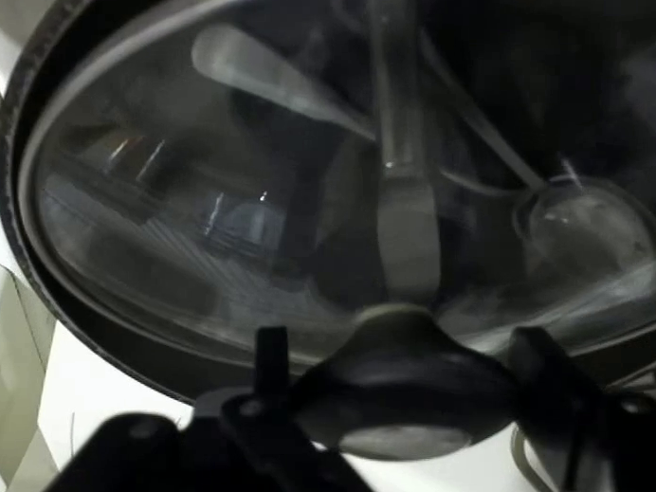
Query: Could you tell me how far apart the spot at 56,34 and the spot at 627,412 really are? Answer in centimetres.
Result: 12.8 cm
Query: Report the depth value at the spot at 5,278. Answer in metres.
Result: 0.404 m
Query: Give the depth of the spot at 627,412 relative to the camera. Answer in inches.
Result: 4.9 in
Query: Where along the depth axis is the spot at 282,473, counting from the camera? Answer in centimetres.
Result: 9.5 cm
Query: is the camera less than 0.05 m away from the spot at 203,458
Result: no
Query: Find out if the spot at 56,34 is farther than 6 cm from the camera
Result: yes
